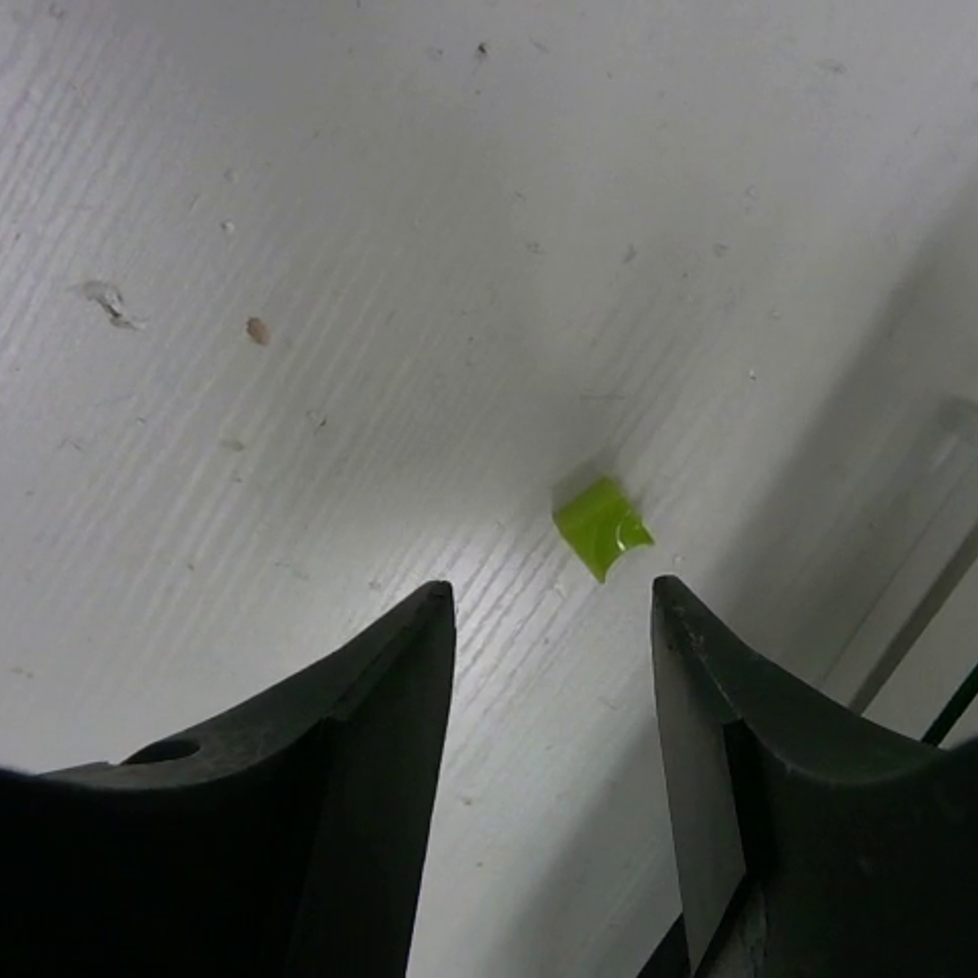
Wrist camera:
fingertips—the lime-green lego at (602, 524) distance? Around 0.035 m, I'd say.
